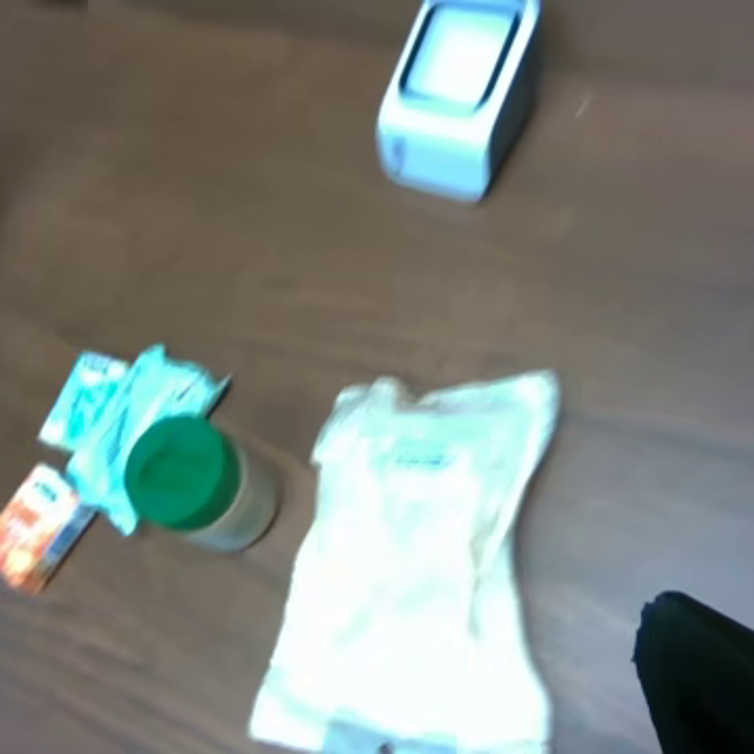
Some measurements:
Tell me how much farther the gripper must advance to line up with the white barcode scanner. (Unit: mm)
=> About 431mm.
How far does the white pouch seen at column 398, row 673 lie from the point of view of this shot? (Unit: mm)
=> About 363mm.
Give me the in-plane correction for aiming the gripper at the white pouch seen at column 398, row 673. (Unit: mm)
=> Right: 43mm / down: 225mm.
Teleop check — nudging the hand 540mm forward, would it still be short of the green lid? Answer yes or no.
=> No.
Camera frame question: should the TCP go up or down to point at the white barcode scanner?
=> Up.
